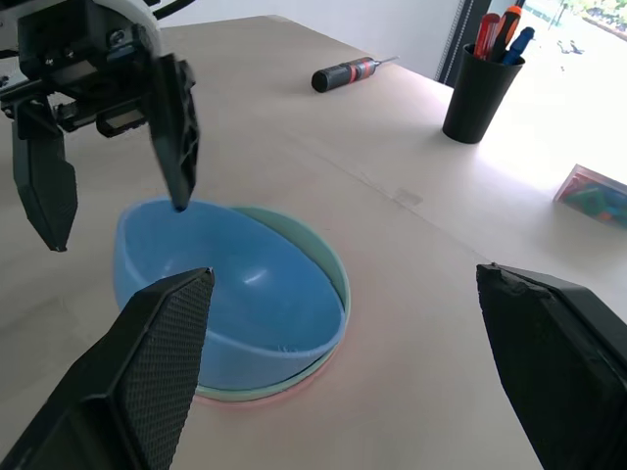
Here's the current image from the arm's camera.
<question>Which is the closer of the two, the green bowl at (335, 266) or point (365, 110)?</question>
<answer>the green bowl at (335, 266)</answer>
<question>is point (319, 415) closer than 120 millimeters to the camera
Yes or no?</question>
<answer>no</answer>
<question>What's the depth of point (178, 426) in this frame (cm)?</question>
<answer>about 7.6 centimeters</answer>
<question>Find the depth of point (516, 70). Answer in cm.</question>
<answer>about 47.8 centimeters</answer>
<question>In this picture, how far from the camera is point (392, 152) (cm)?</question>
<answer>about 51.0 centimeters</answer>
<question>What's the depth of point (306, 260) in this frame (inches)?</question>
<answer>about 11.1 inches</answer>
